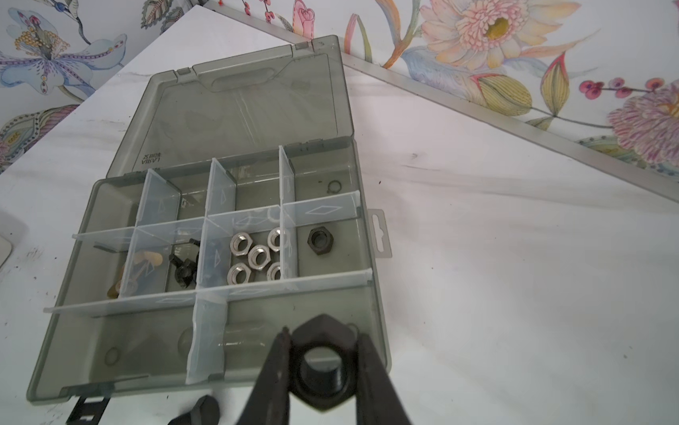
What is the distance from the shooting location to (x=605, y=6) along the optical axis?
23.2 cm

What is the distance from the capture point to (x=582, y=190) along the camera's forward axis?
0.921 ft

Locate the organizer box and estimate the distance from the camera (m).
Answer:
[378, 313], 0.213 m

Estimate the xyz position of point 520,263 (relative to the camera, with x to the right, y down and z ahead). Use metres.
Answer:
(0.164, 0.042, 0.262)

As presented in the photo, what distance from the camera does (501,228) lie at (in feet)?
0.899

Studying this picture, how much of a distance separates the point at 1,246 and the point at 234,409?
365mm

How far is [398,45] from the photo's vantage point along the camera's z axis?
1.174 feet

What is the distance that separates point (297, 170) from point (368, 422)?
263 millimetres

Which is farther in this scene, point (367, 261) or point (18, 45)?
point (18, 45)

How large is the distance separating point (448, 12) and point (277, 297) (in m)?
0.340

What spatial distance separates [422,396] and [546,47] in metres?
0.326

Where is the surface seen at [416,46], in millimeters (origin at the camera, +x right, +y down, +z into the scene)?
(98, -202, 345)

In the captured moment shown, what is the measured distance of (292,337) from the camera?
9.2cm

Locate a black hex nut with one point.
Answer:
[322,367]

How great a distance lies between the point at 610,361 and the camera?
23.1 cm

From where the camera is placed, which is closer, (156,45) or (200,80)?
(200,80)

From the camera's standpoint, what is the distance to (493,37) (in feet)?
0.954

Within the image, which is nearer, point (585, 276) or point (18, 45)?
point (585, 276)

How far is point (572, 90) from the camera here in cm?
29.0
